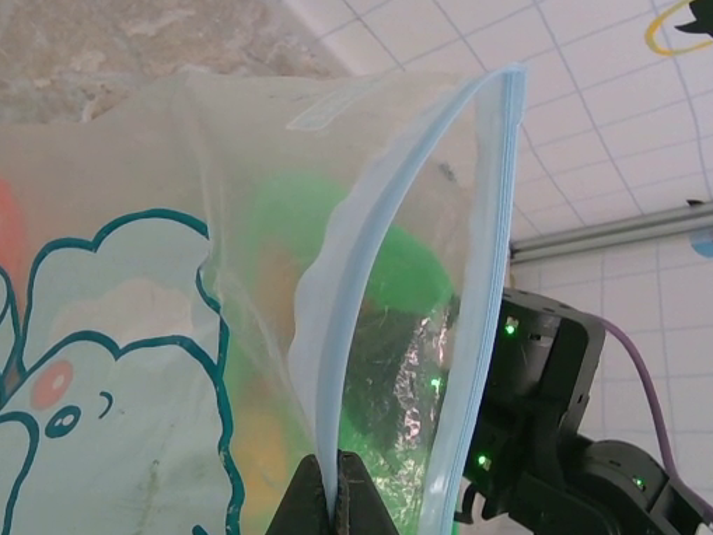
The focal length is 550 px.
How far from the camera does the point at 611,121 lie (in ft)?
2.246

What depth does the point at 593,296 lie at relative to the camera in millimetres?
876

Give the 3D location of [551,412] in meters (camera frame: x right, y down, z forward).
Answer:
(0.111, 0.083, 0.316)

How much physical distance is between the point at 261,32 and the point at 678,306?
67.0 cm

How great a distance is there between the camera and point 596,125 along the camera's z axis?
69.4 cm

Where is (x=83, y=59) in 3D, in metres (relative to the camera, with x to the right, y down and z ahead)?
(-0.186, -0.142, 0.368)

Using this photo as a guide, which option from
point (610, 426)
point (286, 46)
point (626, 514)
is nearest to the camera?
point (626, 514)

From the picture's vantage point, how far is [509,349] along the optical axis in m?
0.325

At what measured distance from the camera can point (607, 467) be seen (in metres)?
0.301

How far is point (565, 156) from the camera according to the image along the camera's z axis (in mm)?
751

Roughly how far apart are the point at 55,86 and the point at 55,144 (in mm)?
46

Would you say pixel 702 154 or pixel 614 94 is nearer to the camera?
pixel 614 94

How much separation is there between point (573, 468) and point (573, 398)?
39mm

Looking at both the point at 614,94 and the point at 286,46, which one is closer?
the point at 286,46

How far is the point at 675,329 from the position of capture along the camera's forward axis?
0.785 m

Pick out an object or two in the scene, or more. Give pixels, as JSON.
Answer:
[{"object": "zipper", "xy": [328, 334]}]

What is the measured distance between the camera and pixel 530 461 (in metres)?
0.314

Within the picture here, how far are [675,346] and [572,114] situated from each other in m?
0.358
